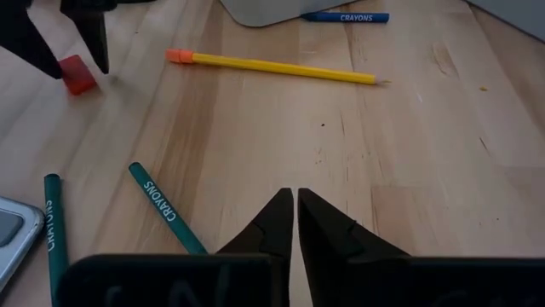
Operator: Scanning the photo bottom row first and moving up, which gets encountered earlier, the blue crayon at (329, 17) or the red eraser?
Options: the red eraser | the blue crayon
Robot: the red eraser
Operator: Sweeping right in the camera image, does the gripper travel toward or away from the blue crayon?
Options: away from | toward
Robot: toward
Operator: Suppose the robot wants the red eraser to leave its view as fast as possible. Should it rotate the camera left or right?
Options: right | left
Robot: right
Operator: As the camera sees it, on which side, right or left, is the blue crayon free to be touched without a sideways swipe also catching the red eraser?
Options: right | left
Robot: right
